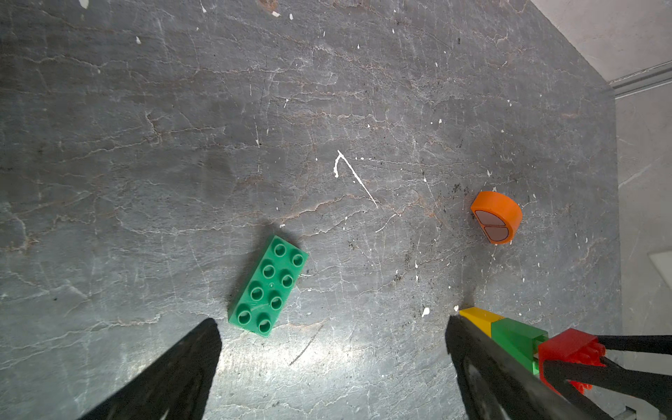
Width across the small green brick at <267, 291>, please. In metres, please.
0.031 metres.

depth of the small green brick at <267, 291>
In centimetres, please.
17.3 centimetres.

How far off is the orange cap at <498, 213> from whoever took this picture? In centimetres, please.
29.0 centimetres.

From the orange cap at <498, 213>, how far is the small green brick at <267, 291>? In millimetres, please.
282 millimetres.

